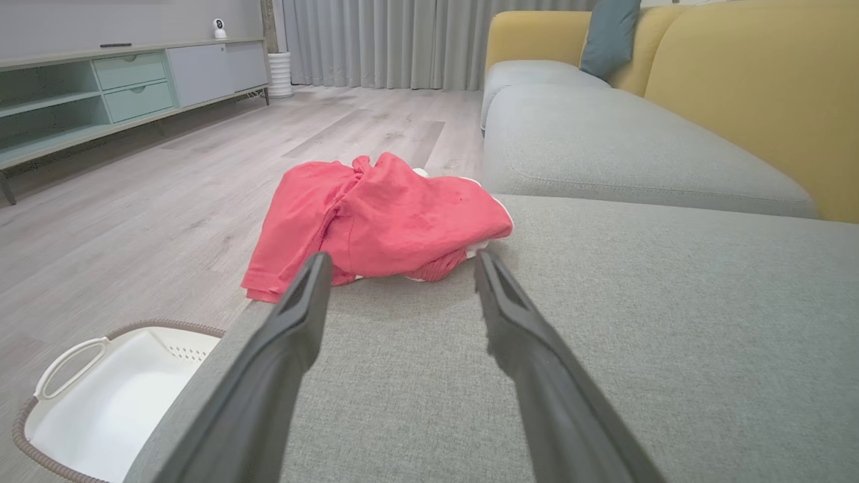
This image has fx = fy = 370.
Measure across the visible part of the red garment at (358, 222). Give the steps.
True size ≈ 23.6 cm
Opposite edges: (260, 236), (499, 204)
Apparent size = sqrt((499 - 260)^2 + (236 - 204)^2) = 241 px
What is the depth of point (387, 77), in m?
3.786
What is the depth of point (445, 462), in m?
0.204
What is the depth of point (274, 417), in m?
0.066
